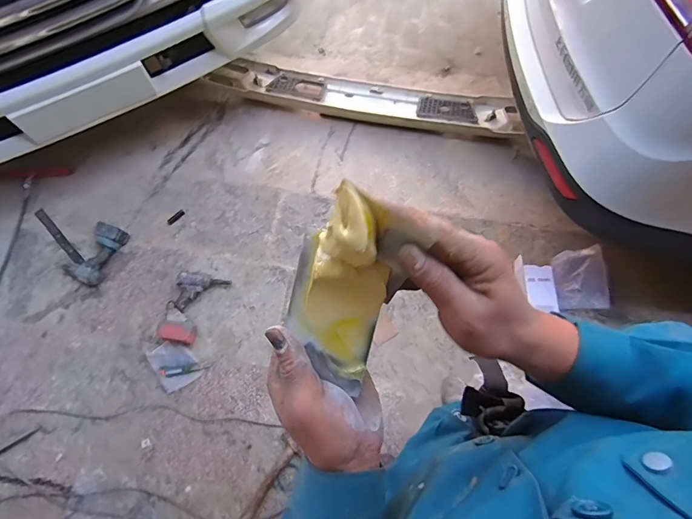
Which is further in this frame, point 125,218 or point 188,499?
point 125,218

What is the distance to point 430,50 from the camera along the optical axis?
6.888 feet

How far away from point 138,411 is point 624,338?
1598mm

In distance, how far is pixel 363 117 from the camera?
1891 mm

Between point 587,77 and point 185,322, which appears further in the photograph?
point 185,322

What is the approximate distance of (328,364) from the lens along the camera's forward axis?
0.352 metres

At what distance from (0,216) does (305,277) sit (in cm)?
198.6

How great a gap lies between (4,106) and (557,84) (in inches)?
66.71

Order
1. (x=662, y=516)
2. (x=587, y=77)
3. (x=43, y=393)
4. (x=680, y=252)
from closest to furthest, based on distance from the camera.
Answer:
(x=662, y=516) → (x=587, y=77) → (x=680, y=252) → (x=43, y=393)

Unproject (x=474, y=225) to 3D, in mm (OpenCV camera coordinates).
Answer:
(507, -135, 1648)

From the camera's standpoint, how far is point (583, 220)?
119.4cm

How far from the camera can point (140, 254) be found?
1664 mm

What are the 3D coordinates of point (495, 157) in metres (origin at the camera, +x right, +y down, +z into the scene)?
(0.648, -0.441, 1.801)

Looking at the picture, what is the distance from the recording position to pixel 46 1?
1.190m

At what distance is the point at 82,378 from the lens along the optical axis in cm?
153.1

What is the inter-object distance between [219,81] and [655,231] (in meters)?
1.795

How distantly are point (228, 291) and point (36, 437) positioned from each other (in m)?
0.841

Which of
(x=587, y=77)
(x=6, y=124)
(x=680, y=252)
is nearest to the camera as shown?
(x=587, y=77)

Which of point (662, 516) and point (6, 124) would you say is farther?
point (6, 124)

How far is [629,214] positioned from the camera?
1058mm

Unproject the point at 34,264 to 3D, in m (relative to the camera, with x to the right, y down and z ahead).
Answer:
(-1.238, 0.020, 1.656)

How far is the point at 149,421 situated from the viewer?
1510mm

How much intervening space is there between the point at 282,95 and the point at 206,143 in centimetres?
43.2
